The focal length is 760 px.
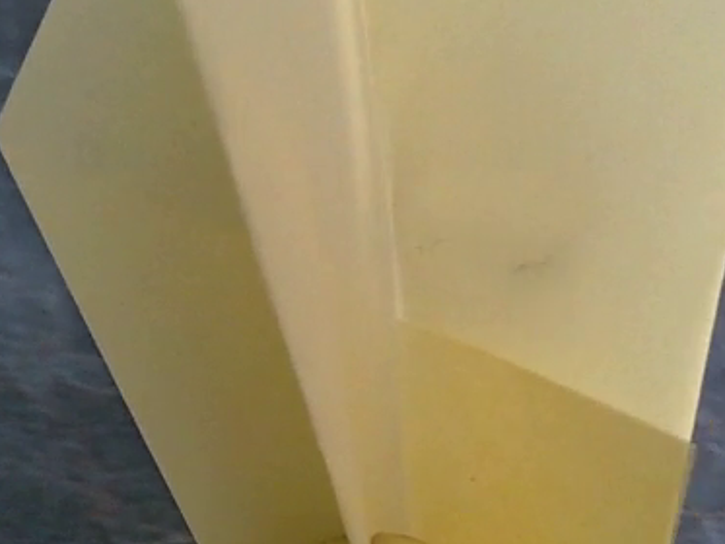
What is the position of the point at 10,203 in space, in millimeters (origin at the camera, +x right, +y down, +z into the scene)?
(-42, -8, 91)

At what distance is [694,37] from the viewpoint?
0.427 ft

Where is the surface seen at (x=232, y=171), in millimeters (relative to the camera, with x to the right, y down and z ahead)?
(-17, -13, 99)

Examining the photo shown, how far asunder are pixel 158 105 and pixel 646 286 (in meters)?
0.08

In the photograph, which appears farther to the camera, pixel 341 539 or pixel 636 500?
pixel 636 500

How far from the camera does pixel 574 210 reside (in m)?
0.12

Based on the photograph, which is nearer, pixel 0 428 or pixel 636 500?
pixel 0 428

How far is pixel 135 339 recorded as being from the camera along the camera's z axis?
92 mm

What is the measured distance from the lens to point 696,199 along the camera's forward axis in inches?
4.90

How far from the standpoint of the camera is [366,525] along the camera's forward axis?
0.10 metres

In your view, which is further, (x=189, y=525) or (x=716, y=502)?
(x=716, y=502)

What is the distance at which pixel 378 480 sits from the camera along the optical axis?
9.9cm

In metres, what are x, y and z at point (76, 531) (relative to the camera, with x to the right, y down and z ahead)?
(-0.033, 0.030, 0.087)

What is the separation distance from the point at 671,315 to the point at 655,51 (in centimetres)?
4.5

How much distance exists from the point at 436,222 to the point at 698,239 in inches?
1.80

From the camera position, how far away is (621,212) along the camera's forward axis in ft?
0.39

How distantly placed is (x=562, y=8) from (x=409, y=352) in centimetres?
6.3

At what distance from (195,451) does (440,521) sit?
3.5 cm

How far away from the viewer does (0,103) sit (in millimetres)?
93

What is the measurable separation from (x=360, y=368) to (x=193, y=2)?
5.4 cm

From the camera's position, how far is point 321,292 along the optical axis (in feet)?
0.33
